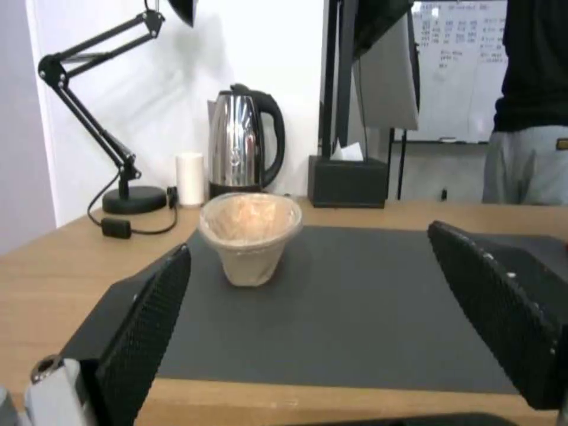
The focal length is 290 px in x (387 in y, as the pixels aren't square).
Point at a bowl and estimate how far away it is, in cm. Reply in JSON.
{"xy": [249, 228], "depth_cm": 48.9}
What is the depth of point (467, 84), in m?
2.483
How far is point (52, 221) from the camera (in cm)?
92.8
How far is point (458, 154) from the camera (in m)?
2.711
